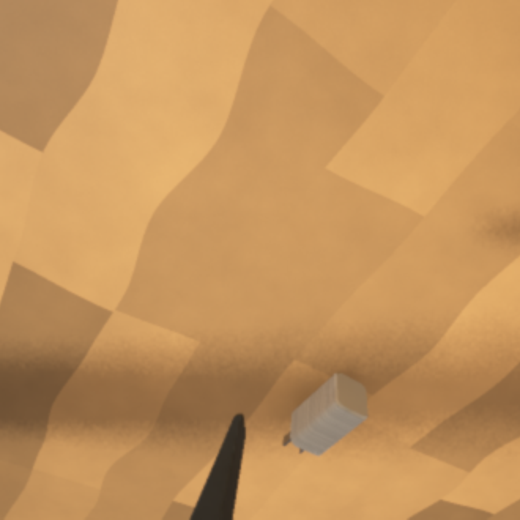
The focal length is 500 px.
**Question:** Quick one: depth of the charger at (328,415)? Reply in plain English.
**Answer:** The charger at (328,415) appears at a camera distance of 28.8 cm.

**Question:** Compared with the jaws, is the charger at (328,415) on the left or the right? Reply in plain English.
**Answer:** To bring the tool in line with the charger at (328,415), nudge it left.

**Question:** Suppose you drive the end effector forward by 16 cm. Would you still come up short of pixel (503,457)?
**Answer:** No

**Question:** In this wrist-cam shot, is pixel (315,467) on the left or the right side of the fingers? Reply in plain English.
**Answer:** With respect to the fingers, pixel (315,467) is located on the left.

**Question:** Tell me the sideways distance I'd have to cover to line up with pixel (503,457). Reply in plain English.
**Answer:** The TCP must translate sideways to align with pixel (503,457), by 10.0 cm right.

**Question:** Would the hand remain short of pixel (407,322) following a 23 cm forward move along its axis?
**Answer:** No

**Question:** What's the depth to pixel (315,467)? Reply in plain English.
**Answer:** The image puts pixel (315,467) at a depth of 36.0 cm.

